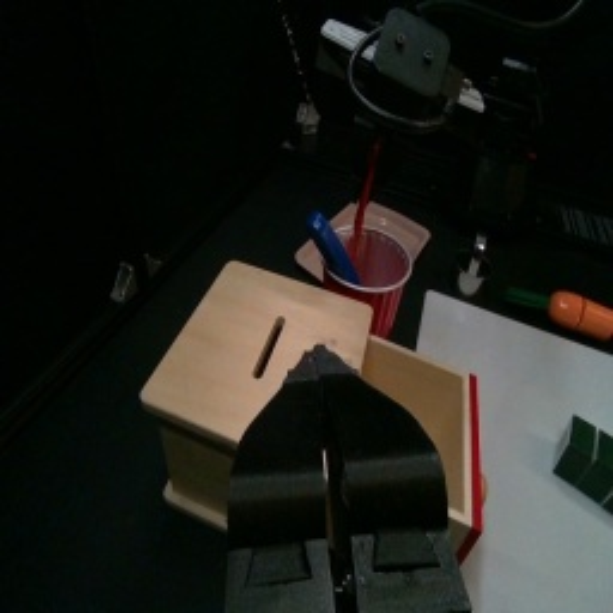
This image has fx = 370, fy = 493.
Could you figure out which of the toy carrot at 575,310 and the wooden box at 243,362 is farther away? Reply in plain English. For the toy carrot at 575,310 versus the wooden box at 243,362, the deeper object is the toy carrot.
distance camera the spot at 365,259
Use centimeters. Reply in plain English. The spot at 365,259 appears at a camera distance of 44.2 centimeters.
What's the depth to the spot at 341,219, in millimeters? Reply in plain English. From the lens, the spot at 341,219 is about 634 millimeters away.
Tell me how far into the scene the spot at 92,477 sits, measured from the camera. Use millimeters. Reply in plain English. The spot at 92,477 has a depth from the camera of 342 millimeters.
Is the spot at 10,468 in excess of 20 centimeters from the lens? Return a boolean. true
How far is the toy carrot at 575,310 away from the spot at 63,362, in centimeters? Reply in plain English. The toy carrot at 575,310 and the spot at 63,362 are 65.1 centimeters apart.
